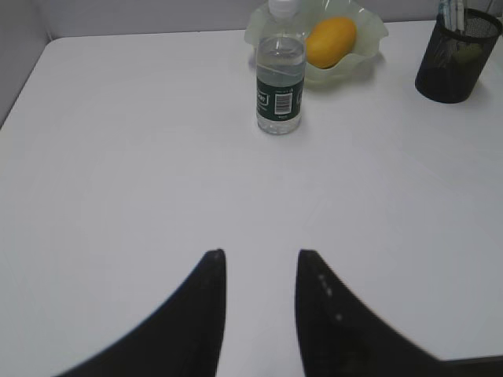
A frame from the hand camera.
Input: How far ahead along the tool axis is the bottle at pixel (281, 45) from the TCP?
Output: ~34.2 cm
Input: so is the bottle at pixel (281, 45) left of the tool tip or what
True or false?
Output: false
